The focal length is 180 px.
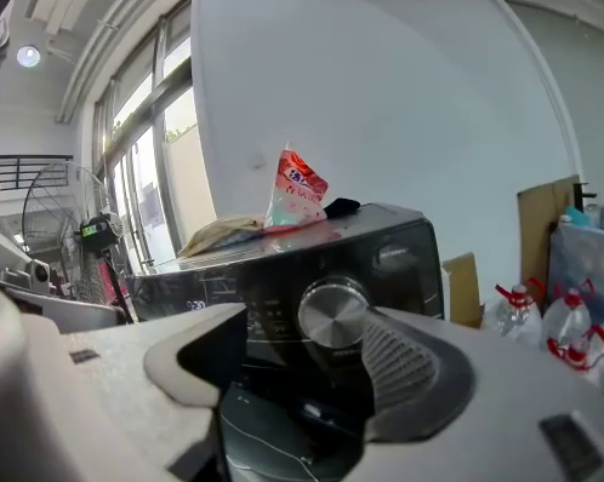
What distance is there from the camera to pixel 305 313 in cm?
16.1

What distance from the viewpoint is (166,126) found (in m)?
1.520

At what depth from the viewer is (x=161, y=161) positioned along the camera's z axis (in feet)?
5.188

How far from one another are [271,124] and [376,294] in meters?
1.017

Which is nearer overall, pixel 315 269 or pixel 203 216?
pixel 315 269

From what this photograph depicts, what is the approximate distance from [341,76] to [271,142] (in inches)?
20.22

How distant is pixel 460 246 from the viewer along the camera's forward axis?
0.740 meters

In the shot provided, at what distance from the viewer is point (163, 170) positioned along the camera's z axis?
160.0 centimetres

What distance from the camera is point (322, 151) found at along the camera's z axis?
83.7 cm

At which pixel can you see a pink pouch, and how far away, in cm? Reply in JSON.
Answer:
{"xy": [297, 191], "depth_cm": 43.1}

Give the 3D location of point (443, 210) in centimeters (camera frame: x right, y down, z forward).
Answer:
(67.3, -13.2, 73.3)

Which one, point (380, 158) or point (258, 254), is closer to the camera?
point (258, 254)

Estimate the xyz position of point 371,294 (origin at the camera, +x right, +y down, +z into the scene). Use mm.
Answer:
(64, 51, 161)

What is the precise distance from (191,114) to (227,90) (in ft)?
2.711

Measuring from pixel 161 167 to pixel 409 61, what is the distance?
2299mm

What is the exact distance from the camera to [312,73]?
735 millimetres

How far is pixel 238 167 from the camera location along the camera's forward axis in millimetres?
990

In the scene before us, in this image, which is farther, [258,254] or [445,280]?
[445,280]
